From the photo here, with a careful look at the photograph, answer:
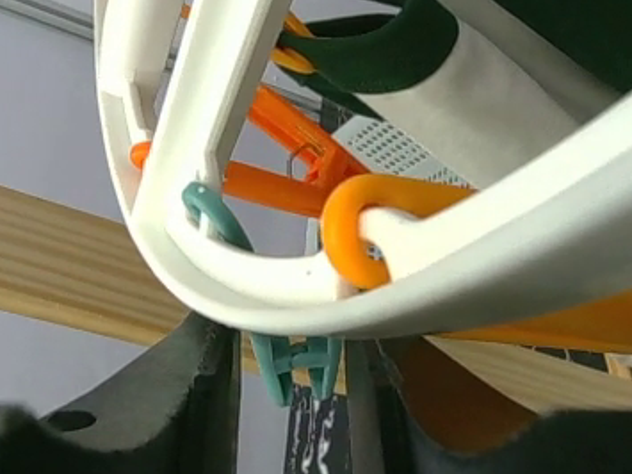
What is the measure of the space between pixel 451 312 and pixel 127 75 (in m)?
0.136

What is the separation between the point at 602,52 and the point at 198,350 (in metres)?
0.226

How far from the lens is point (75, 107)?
96.1cm

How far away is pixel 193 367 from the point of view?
94 mm

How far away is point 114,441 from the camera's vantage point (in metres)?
0.067

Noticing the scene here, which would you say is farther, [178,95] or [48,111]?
[48,111]

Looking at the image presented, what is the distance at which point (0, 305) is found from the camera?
0.851ft

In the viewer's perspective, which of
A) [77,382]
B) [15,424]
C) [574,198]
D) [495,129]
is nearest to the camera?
[15,424]

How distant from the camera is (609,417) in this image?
1.38 inches

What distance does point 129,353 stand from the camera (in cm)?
93.8

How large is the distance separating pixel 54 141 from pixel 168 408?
933 mm

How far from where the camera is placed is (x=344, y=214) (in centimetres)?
9.6

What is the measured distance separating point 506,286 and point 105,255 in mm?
226

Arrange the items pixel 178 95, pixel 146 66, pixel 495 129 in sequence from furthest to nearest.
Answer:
pixel 495 129, pixel 146 66, pixel 178 95

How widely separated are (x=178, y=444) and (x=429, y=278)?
0.035 m

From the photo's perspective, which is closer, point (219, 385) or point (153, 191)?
point (219, 385)

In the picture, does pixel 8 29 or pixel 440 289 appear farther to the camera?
pixel 8 29

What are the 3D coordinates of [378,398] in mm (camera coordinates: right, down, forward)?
(8, 20, 87)

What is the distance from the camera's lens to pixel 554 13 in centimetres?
26.3

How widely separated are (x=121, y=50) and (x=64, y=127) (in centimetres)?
82.1

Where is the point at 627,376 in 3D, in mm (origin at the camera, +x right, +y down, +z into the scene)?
(207, 92, 471)

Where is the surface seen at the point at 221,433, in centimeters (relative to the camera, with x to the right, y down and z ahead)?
(-1.4, 2.8, 10.3)

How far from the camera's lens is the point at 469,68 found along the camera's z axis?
25.0cm
